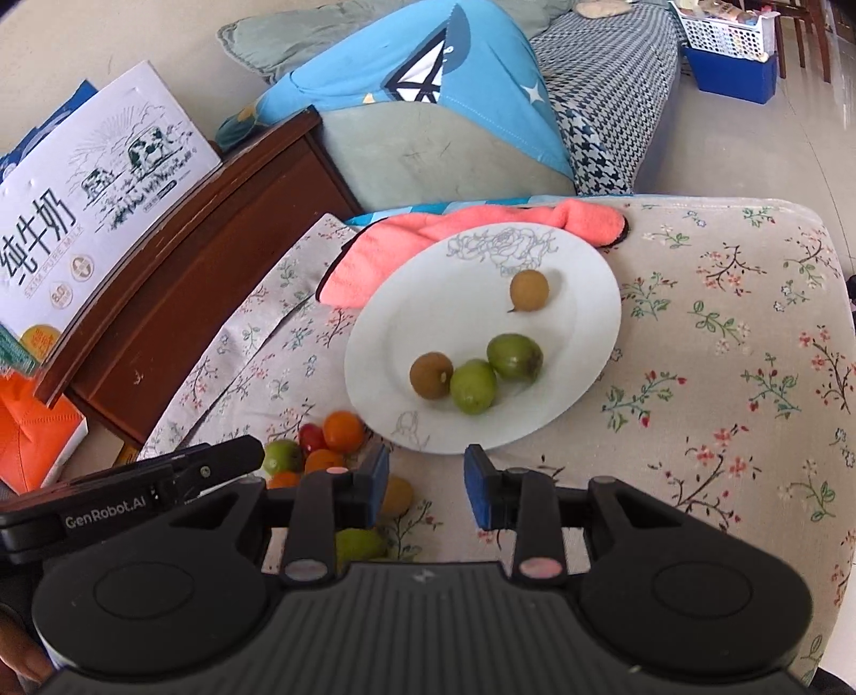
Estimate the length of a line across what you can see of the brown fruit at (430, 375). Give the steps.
Physical size: about 3.0 cm
Endpoints: (426, 398), (435, 351)
Size in the image = sqrt((435 - 426)^2 + (398 - 351)^2) = 48 px
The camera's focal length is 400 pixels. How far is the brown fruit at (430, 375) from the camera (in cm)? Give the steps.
Distance = focal length * physical size / size in the image = 400 * 3.0 / 48 = 25.0 cm
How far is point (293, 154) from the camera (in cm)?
46.4
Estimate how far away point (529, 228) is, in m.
0.307
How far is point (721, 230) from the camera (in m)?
0.243
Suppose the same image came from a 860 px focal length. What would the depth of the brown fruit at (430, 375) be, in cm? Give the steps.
Distance = focal length * physical size / size in the image = 860 * 3.0 / 48 = 53.8 cm
